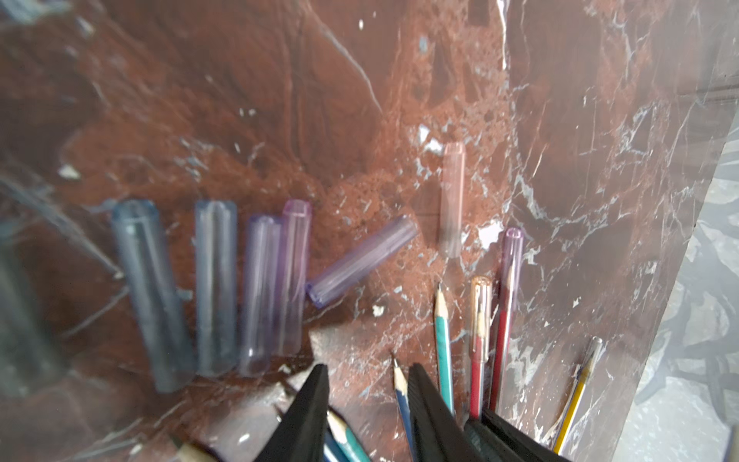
**Question:** Could you check if the spot at pixel (291, 415) is closer to the camera than 120 millimeters? (Y/N)
**Answer:** Y.

**Question:** Tell me the distance from the viewpoint to the spot at pixel (640, 246). A rough figure will do.
**Answer:** 301 millimeters.

**Question:** the camera and the yellow pencil seen at (576, 395) more than 400 millimeters apart? (Y/N)
**Answer:** N.

**Question:** What distance is the spot at pixel (487, 336) from the camera at? A rough figure will do.
**Answer:** 161 millimeters.

